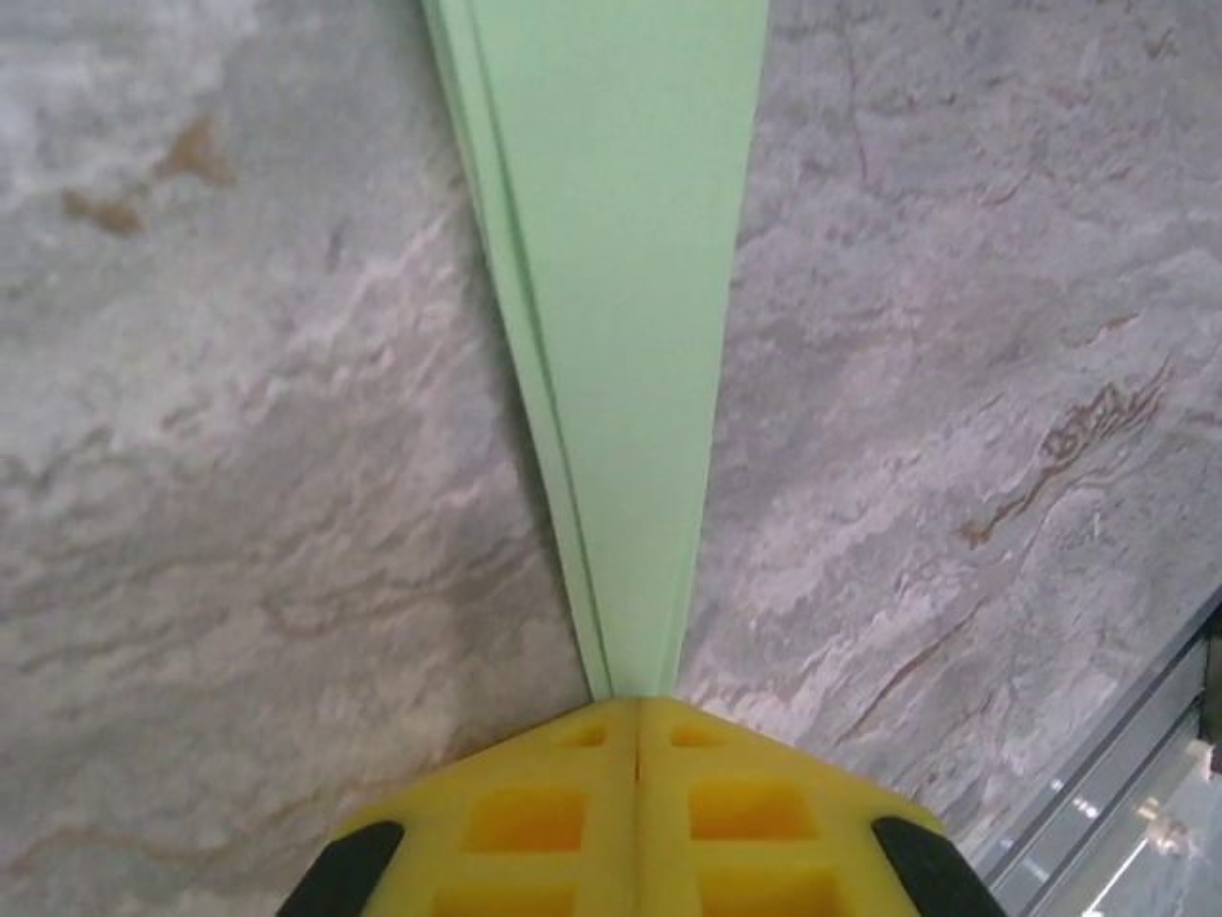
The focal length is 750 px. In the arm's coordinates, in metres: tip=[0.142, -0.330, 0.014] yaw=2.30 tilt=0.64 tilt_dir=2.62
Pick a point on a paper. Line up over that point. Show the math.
Paper: at (600, 113)
Spot straight below the gripper: (621, 733)
Error right in the image ~ -0.005 m
Error up in the image ~ 0.071 m
Image right, in the arm's axes = (cos(yaw), sin(yaw)) = (cos(2.30), sin(2.30)) = (-0.666, 0.746)
Image up, in the arm's axes = (-sin(yaw), cos(yaw)) = (-0.746, -0.666)
Move = error right * image right + error up * image up = -0.005 * (-0.666, 0.746) + 0.071 * (-0.746, -0.666) = (-0.050, -0.051) m
Target = tip + move = (0.142, -0.330) + (-0.050, -0.051) = (0.092, -0.381) m
Length of the move = sqrt((-0.050)**2 + (-0.051)**2) = 0.071 m
Already lined up (within 0.02 m)? 0.071 >= 0.02, so no
